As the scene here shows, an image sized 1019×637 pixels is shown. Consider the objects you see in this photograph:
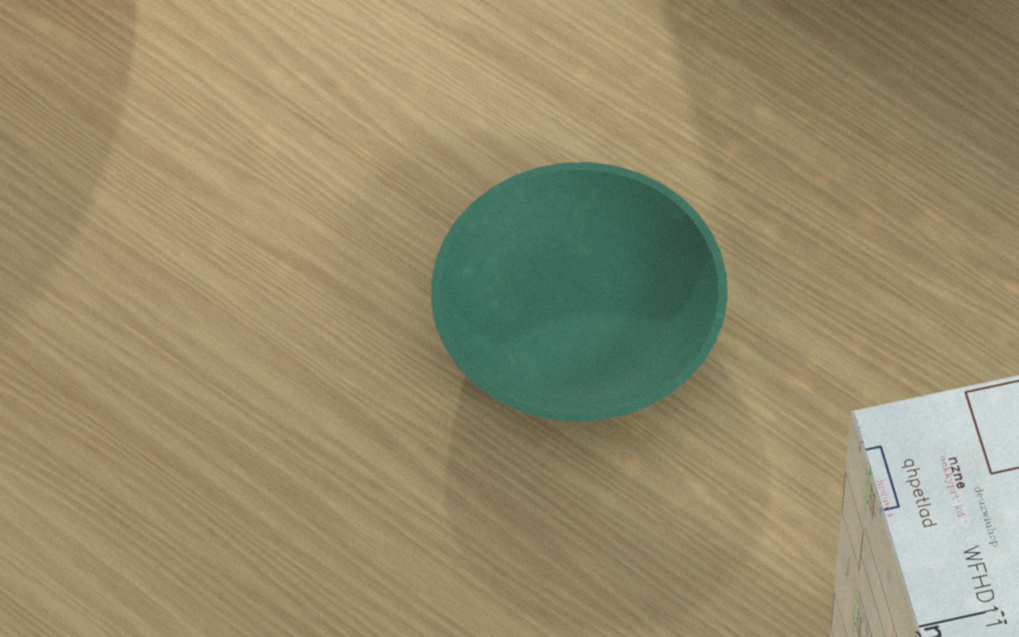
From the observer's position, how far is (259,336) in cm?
138.1

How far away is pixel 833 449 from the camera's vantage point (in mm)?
1355

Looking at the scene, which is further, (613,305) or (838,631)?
(613,305)

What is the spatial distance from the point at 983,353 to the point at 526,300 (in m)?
0.150

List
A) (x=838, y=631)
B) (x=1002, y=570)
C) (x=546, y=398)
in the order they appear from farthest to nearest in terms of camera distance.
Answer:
(x=546, y=398) → (x=838, y=631) → (x=1002, y=570)

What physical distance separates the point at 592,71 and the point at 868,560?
0.331 meters

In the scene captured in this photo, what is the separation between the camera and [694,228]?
54.09 inches

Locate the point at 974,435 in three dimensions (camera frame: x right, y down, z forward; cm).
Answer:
(12.2, 3.1, 111.1)

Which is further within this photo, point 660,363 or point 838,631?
point 660,363

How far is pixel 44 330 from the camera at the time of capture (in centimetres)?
138.4

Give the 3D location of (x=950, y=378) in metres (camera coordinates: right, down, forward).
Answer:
(0.143, 0.019, 1.367)

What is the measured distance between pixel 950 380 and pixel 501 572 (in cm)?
16.0

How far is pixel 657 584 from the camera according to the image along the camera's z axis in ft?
4.377

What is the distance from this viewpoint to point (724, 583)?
1334 millimetres

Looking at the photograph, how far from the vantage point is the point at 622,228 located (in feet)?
4.555

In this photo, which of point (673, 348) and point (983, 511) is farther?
point (673, 348)

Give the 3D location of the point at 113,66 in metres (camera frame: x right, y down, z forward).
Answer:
(-0.134, -0.086, 1.433)

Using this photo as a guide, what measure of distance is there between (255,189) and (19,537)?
14.7cm

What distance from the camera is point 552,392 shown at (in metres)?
1.362

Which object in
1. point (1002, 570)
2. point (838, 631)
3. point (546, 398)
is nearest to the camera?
point (1002, 570)

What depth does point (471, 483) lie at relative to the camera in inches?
53.28

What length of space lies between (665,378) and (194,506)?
0.157 m
